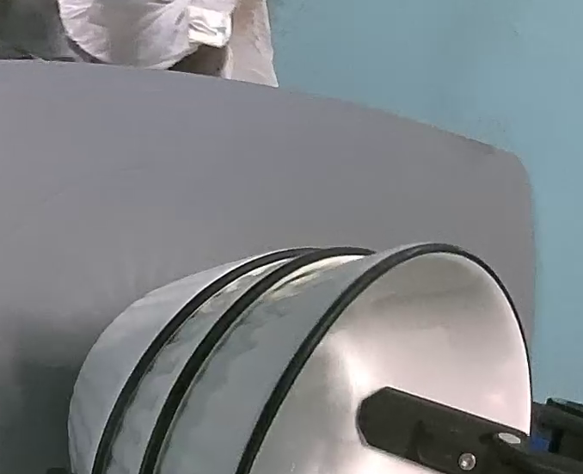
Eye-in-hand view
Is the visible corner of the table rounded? Yes, the table's visible corner is rounded.
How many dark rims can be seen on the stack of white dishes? Three dark rims.
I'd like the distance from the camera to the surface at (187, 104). 18.0 centimetres
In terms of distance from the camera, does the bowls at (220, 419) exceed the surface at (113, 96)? nope
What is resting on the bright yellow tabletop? The tabletop is grey, not bright yellow, and a stack of white dishes is on it.
